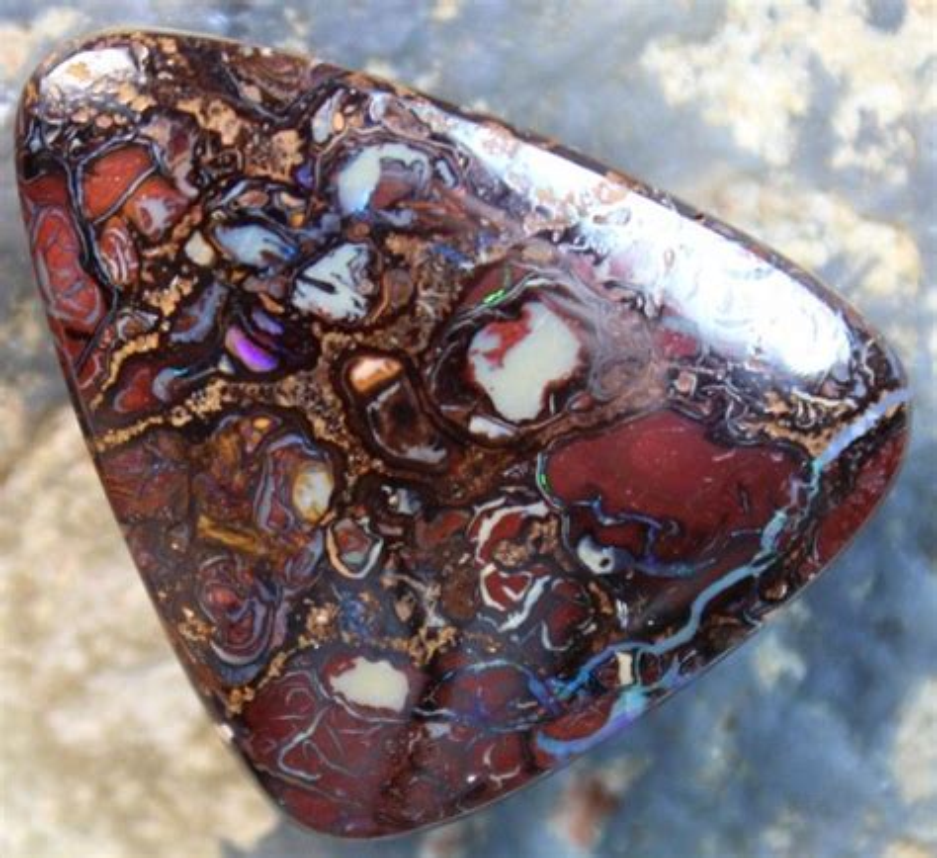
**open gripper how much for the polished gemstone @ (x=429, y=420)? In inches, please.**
Approximately 1.3 in

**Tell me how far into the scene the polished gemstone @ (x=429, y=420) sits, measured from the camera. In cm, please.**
Approximately 9.3 cm

